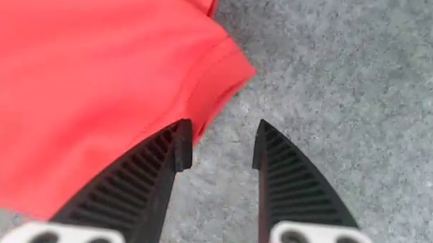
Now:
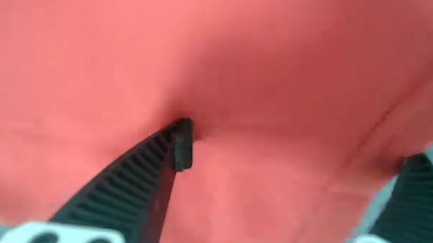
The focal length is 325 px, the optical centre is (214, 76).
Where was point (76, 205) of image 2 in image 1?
on the gripper
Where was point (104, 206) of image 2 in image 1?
on the gripper
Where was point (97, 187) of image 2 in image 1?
on the gripper
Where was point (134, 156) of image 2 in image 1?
on the gripper
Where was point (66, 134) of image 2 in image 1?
out of view
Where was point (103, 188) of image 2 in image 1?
on the gripper
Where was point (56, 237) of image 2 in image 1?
on the gripper
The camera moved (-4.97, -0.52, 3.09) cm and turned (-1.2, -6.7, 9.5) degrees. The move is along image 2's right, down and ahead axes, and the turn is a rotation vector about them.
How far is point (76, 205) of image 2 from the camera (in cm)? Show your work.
Same point in image 1: it moves with the camera, so can't triangulate
Depth by eye ≈ 8.3 cm
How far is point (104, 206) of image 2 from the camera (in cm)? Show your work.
Same point in image 1: it moves with the camera, so can't triangulate
Depth by eye ≈ 8.5 cm
